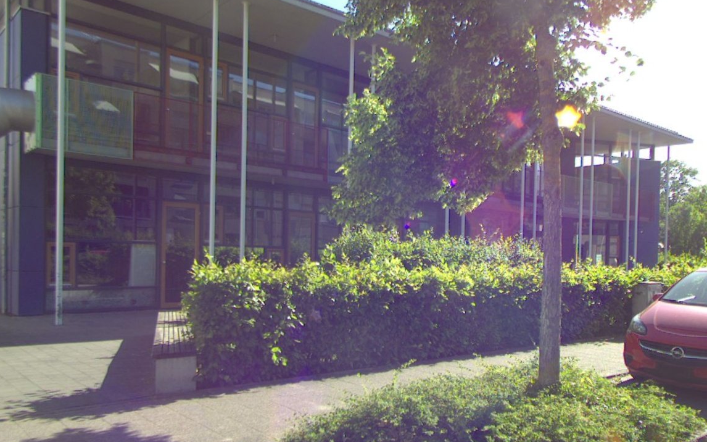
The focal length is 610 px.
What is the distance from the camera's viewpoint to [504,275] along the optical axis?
9.84 m

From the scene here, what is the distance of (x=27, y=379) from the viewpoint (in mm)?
6511

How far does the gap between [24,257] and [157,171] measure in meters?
3.48

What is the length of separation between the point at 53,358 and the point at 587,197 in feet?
70.4

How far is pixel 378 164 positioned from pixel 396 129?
1.31ft

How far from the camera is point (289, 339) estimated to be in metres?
6.87

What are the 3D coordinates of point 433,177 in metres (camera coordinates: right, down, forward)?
(0.88, -0.46, 6.76)

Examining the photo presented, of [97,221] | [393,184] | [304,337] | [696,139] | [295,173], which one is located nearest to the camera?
[393,184]

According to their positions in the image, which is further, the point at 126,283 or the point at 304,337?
the point at 126,283

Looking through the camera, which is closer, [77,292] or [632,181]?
[77,292]

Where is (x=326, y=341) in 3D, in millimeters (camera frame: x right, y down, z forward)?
(-319, 1396, 7281)

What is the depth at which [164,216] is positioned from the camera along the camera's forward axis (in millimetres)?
14629

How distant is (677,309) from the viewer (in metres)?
7.27

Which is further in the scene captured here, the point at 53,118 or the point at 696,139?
the point at 696,139

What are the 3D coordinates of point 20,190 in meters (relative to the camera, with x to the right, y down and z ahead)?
(-6.70, -0.58, 12.37)

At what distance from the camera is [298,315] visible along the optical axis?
700cm

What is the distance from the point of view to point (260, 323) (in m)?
6.60

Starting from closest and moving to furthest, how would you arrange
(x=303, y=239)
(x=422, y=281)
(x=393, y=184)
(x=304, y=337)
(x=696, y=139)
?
(x=393, y=184) → (x=304, y=337) → (x=422, y=281) → (x=303, y=239) → (x=696, y=139)

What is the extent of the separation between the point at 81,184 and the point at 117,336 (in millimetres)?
5344

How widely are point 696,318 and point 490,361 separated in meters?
2.54

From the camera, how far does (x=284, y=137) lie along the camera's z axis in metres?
15.3

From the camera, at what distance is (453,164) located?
655 cm

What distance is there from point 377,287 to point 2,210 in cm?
901
